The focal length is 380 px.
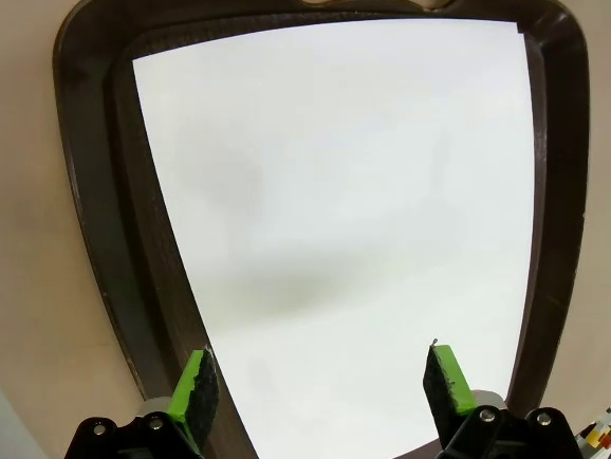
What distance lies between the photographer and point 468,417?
85 millimetres

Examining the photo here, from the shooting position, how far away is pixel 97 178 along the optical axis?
0.457 ft

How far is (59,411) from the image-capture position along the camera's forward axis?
17.8cm

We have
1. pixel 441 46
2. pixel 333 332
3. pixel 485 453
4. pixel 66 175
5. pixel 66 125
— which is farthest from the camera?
pixel 333 332

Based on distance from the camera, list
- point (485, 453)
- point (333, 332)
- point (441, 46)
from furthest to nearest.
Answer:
point (333, 332)
point (441, 46)
point (485, 453)

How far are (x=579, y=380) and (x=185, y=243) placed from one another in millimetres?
440

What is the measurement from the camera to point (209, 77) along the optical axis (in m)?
0.150

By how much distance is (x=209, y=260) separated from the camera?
0.173 metres

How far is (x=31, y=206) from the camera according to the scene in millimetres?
146

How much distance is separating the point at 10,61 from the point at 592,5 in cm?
37.3

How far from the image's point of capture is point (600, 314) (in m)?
0.305

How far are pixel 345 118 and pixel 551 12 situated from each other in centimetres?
14.8

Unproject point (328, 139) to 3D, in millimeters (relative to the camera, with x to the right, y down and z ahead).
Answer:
(10, -42, 172)

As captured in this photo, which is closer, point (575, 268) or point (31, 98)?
point (31, 98)

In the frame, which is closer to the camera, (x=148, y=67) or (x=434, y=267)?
(x=148, y=67)

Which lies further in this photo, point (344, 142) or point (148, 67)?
point (344, 142)

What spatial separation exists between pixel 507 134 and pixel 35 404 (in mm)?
328

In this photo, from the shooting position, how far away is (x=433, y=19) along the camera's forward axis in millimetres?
167

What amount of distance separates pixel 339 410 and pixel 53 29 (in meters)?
0.263

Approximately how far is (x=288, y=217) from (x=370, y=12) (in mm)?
106

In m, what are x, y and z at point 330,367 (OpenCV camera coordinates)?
(0.014, 0.080, 0.212)

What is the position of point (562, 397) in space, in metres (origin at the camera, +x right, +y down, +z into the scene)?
(0.292, 0.189, 0.334)

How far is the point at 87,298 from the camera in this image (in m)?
0.167
